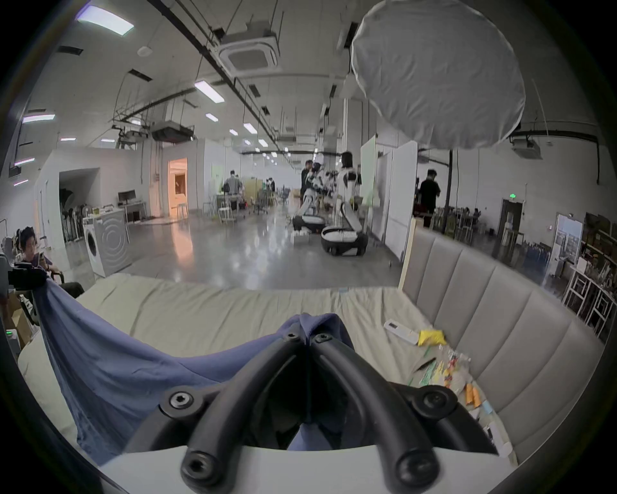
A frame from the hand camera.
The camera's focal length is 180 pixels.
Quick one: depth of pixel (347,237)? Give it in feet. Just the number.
8.7

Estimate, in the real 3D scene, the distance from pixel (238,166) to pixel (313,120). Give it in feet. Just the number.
11.8

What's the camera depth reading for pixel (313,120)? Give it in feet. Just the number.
20.5

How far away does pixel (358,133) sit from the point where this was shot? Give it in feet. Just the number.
16.4

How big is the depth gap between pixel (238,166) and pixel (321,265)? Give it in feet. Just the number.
14.1

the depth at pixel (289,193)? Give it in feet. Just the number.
22.5

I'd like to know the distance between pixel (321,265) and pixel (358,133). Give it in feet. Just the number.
16.0

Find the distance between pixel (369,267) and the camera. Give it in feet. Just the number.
7.9

